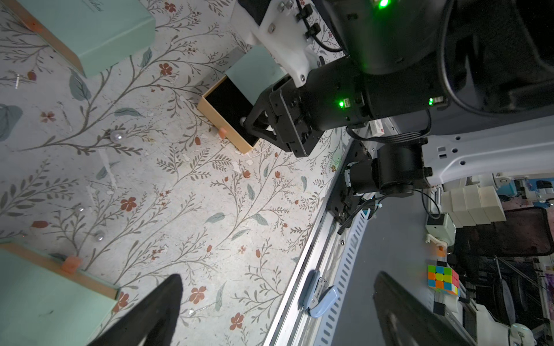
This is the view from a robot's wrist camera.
<question>Would the box at (95,31) remain out ahead of the end effector after it moves 20 cm forward?</question>
<answer>no</answer>
<question>So is the box at (95,31) left of the fingers, or right of them?</question>
<answer>left</answer>
<question>From the gripper's perspective, how far above or below its aim is the box at (95,31)?</question>
<answer>11.7 cm up</answer>
